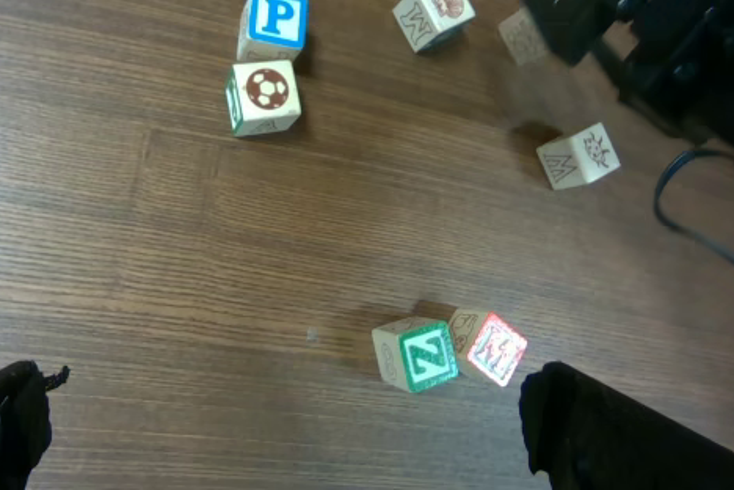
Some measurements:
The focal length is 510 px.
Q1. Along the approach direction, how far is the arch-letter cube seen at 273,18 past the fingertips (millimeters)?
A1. 205 mm

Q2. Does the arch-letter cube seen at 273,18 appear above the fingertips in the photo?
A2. Yes

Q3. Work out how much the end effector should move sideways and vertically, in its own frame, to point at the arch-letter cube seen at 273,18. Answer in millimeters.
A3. Left by 10 mm and up by 45 mm

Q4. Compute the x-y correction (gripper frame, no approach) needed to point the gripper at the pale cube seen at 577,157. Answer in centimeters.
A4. Right by 17.1 cm and down by 3.4 cm

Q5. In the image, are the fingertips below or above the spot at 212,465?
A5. Above

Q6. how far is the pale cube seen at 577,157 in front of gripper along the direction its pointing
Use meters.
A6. 0.217 m

